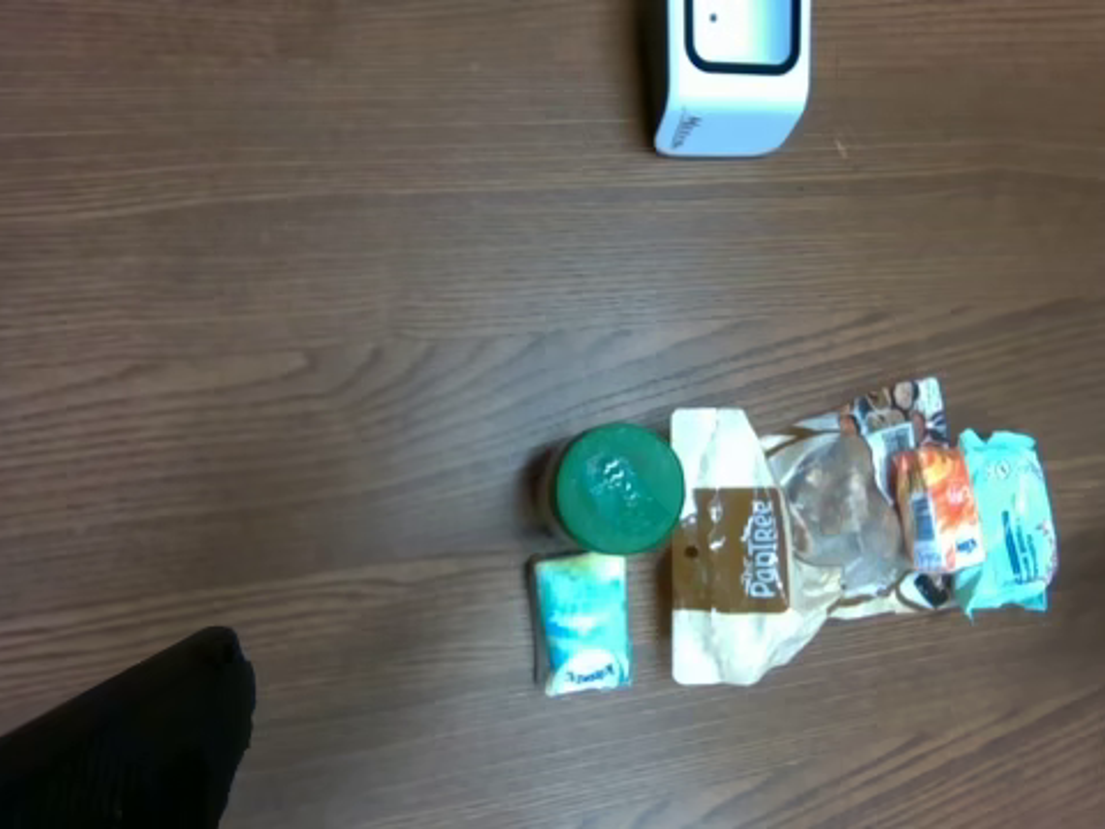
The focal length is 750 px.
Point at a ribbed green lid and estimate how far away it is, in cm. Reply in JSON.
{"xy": [618, 475], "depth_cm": 37.0}
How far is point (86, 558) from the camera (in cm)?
37.8
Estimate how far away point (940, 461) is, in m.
0.468
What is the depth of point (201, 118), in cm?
41.5
